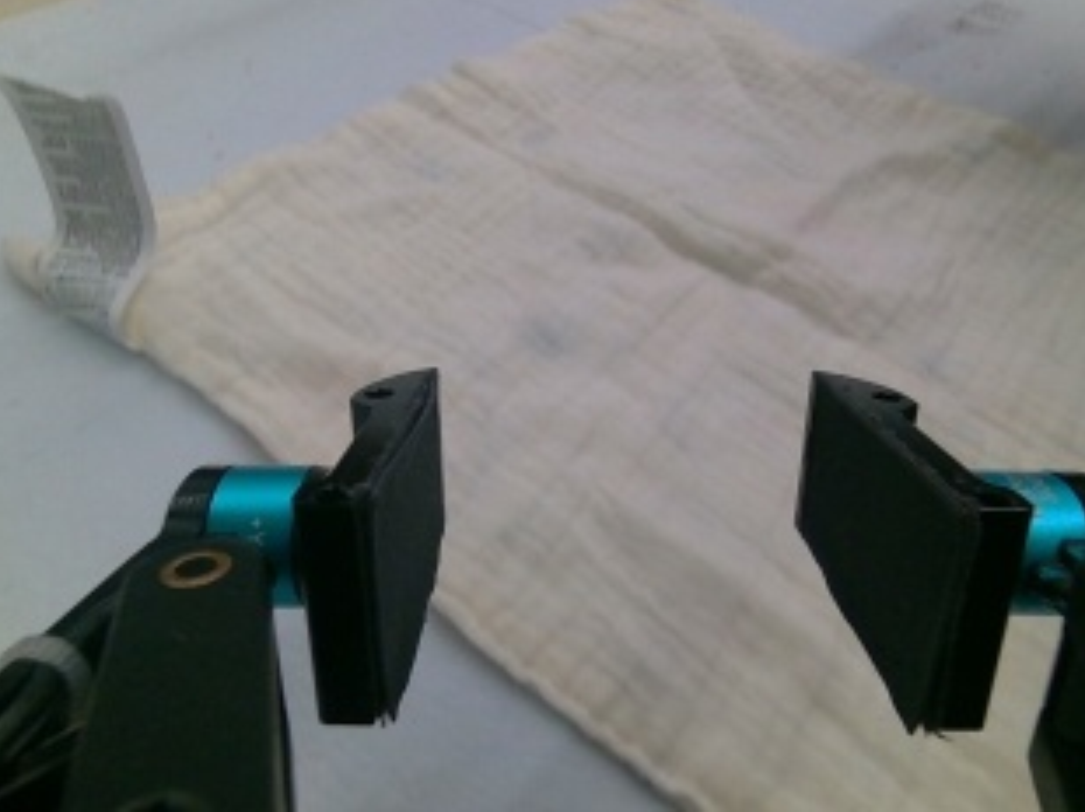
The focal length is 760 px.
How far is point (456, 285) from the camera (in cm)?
23.6
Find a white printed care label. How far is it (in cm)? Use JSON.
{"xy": [82, 271], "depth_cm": 21.4}
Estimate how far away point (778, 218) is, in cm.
26.9
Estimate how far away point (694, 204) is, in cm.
27.0
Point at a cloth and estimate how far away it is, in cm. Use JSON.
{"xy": [656, 218], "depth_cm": 26.4}
